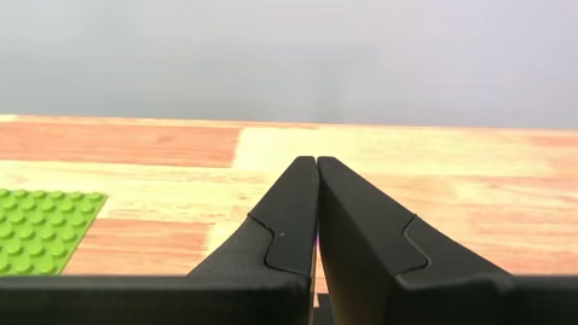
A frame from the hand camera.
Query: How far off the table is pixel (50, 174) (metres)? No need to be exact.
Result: 0.00 m
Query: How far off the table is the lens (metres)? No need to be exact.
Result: 0.26 m
